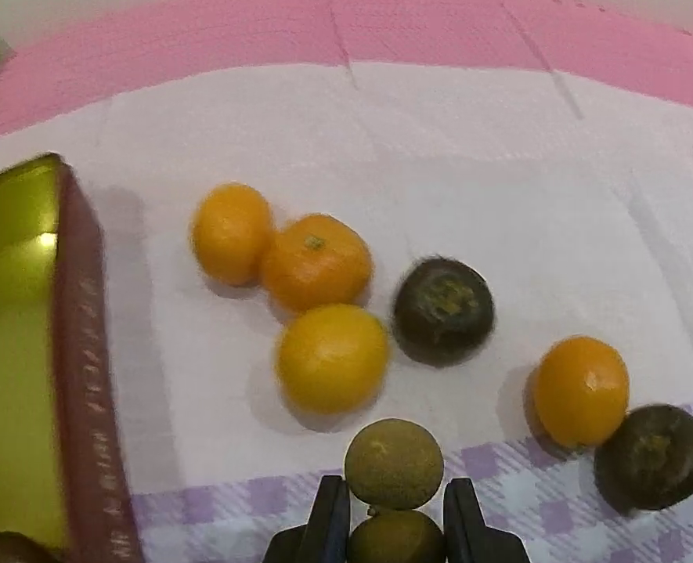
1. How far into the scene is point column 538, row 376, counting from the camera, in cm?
Maybe 15.5 cm.
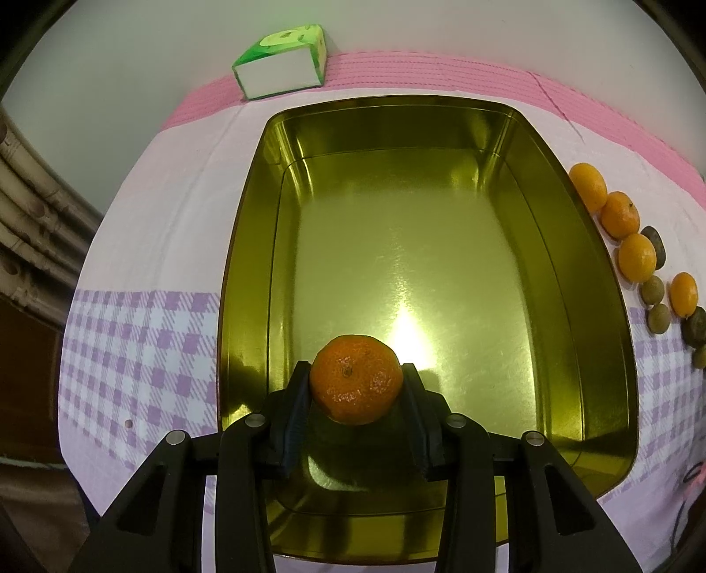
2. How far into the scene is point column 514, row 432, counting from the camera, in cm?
Maybe 10.8 cm.
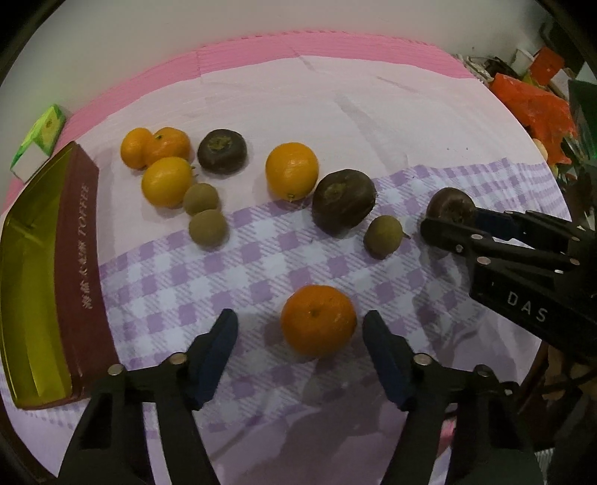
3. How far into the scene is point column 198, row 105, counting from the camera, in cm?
Maybe 19.2 cm.
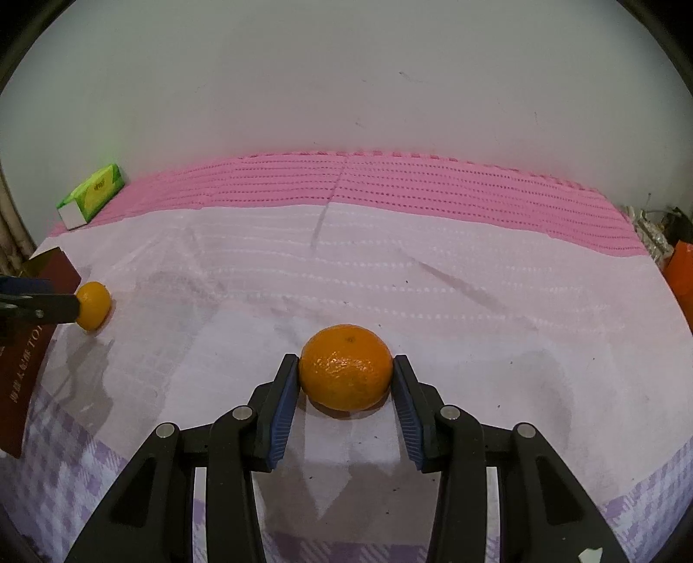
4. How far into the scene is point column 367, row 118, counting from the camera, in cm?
Maybe 28.7 cm.
